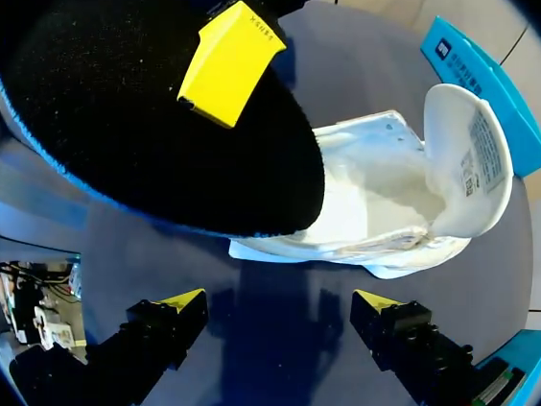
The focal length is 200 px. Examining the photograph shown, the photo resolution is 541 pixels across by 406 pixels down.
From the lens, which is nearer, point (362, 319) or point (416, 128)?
point (362, 319)

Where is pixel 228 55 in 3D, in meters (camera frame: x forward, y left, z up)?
(0.047, 0.013, 0.044)

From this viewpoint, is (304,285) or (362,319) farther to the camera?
(304,285)

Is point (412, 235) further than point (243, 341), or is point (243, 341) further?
point (243, 341)

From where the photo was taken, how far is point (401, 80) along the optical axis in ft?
0.881

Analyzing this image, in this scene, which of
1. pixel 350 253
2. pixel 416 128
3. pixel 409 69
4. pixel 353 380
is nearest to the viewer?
pixel 350 253

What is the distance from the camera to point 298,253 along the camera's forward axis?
112 mm

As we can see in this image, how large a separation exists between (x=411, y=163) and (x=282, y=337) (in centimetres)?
19.4

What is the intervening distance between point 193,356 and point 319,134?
0.246 metres

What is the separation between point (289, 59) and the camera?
0.281m

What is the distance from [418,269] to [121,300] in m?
0.337

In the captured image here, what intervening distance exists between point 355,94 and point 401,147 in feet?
0.618

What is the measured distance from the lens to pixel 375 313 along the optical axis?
7.0cm

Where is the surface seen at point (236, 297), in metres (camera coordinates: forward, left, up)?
(0.181, 0.034, -0.092)

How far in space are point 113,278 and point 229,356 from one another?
0.176 meters

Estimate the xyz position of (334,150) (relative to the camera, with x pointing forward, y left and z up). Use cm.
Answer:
(14.1, -4.7, 4.0)

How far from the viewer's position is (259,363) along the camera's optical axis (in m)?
0.159

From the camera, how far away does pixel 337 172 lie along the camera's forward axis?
161 mm

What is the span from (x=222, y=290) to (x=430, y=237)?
183 millimetres

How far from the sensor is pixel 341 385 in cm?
14.3

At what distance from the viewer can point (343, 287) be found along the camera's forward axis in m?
0.179

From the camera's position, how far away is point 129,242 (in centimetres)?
20.2

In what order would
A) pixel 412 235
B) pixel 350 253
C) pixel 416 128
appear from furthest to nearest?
pixel 416 128
pixel 350 253
pixel 412 235
